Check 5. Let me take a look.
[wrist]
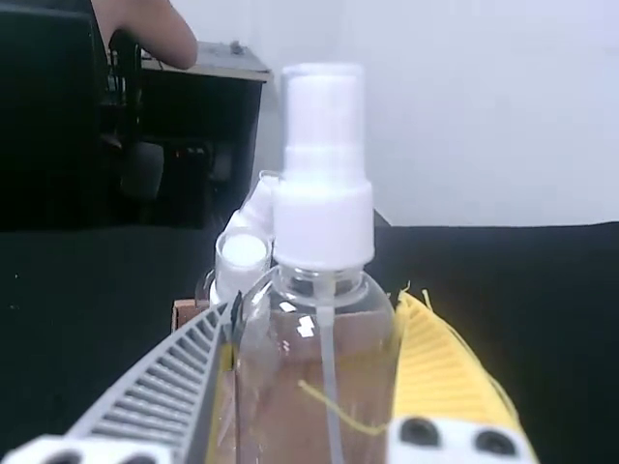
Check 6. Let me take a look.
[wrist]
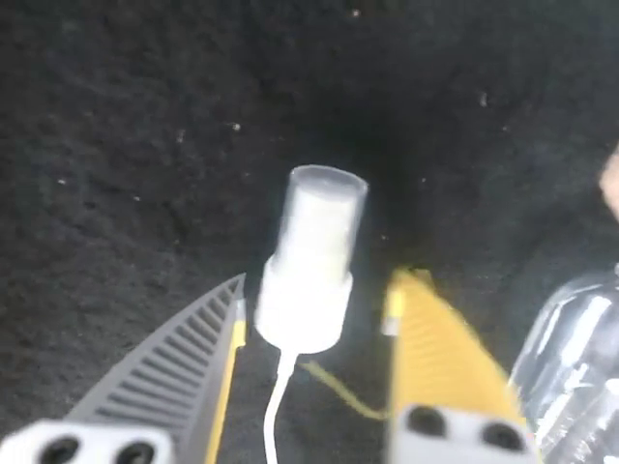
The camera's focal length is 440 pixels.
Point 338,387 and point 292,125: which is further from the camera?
point 338,387
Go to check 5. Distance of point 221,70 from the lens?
152.9 cm
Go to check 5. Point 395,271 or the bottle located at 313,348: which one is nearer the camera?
the bottle located at 313,348
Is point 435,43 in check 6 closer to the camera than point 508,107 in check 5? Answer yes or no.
yes
